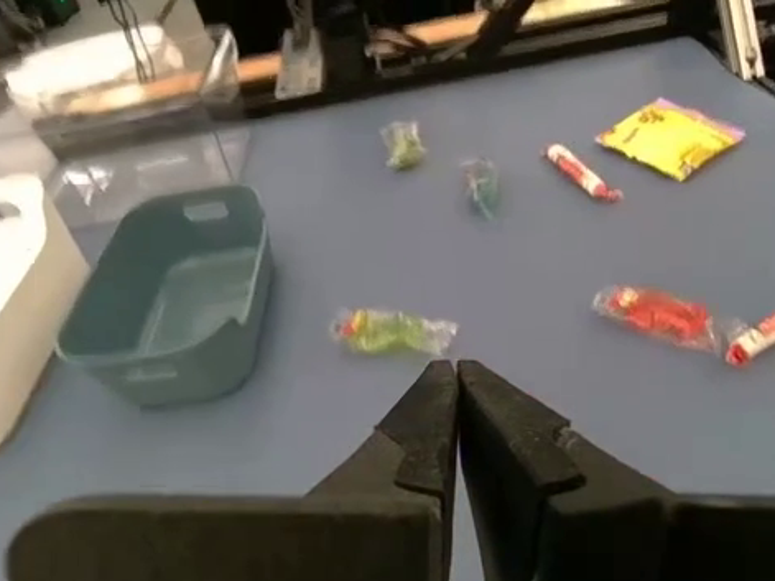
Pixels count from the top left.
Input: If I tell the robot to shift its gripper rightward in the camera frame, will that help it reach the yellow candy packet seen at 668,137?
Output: Yes.
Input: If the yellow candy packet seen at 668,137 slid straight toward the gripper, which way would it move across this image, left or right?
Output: Left.
